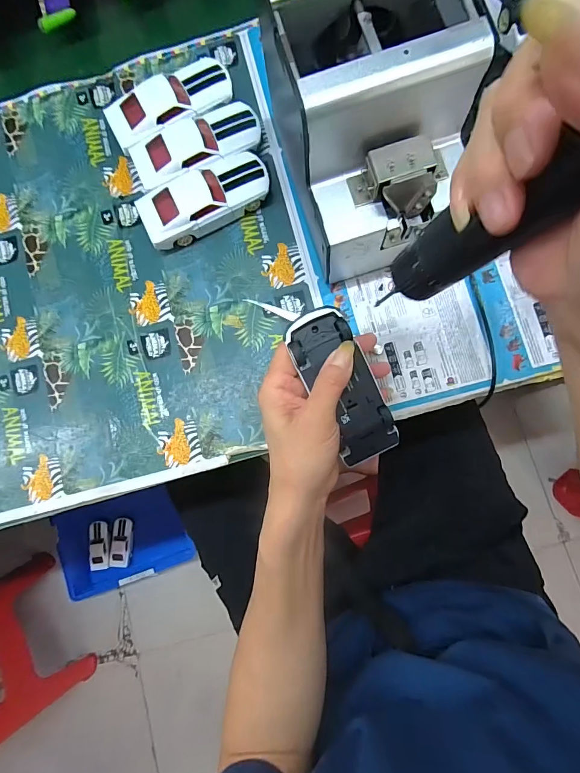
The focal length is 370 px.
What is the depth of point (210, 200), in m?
0.346
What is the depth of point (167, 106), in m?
0.359
